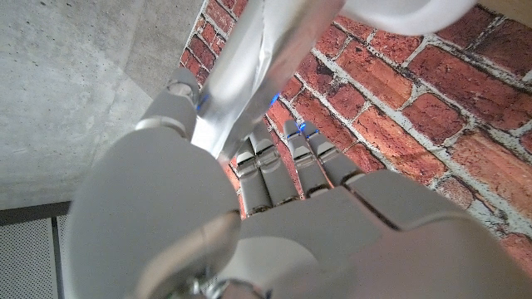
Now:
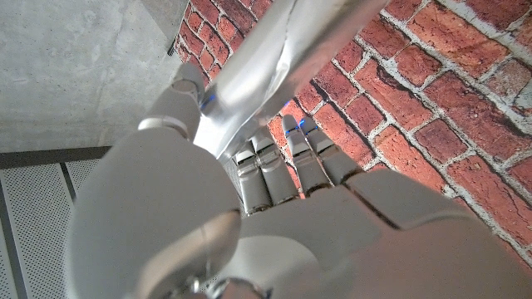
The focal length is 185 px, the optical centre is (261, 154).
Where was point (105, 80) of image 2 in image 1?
[99, 143]
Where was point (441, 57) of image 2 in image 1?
[385, 161]
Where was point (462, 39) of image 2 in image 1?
[402, 147]
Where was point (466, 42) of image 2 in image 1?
[406, 151]
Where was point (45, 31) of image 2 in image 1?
[43, 111]
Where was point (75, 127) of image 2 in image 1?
[69, 183]
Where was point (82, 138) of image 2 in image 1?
[77, 191]
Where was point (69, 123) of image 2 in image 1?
[64, 180]
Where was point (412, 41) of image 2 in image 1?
[358, 140]
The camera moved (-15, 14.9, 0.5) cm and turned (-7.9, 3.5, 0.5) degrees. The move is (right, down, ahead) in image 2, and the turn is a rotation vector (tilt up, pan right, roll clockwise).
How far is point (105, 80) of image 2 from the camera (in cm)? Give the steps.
Match in image 1: (99, 143)
Lens distortion: small, but non-square pixels can throw off triangulation
Depth ≈ 87.9 cm
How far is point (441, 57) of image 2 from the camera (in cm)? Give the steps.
Match in image 1: (385, 161)
Lens distortion: small, but non-square pixels can throw off triangulation
Depth ≈ 39.8 cm
